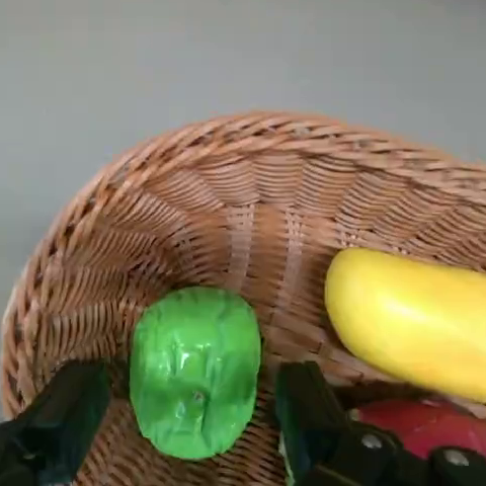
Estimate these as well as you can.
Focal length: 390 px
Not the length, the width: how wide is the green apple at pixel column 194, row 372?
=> About 5.7 cm
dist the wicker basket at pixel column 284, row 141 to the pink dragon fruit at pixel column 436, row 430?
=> About 14.5 cm
